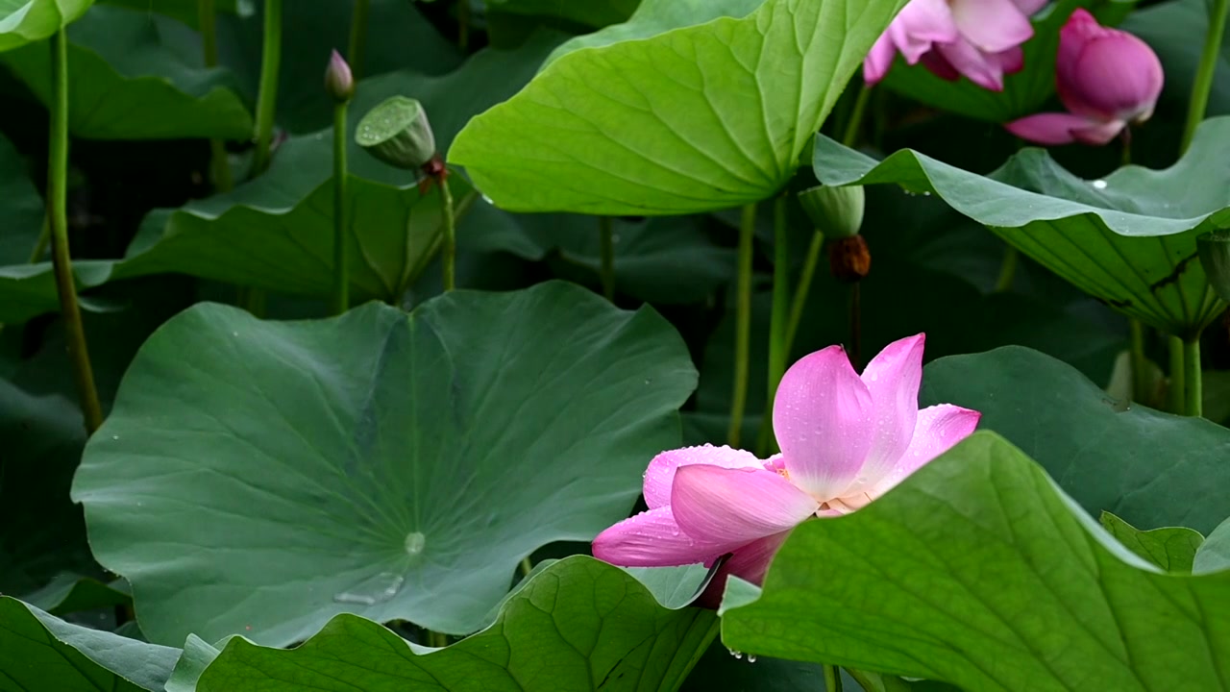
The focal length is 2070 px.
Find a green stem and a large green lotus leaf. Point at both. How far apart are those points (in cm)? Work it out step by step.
Green stem: pixel (61, 234), depth: about 170.1 cm
Large green lotus leaf: pixel (374, 459), depth: about 161.2 cm
Gap across the image: about 32.3 cm
Depth gap = 170.1 - 161.2 = 8.9 cm
Total distance = sqrt(gap across the image^2 + depth gap^2) = sqrt(32.3^2 + 8.9^2) = 33.5 cm
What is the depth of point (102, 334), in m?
2.038
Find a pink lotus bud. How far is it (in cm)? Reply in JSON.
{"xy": [1096, 86], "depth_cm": 178.6}
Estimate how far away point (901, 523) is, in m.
1.049
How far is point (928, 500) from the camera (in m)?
1.042
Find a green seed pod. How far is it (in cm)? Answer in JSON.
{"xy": [398, 134], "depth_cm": 165.7}
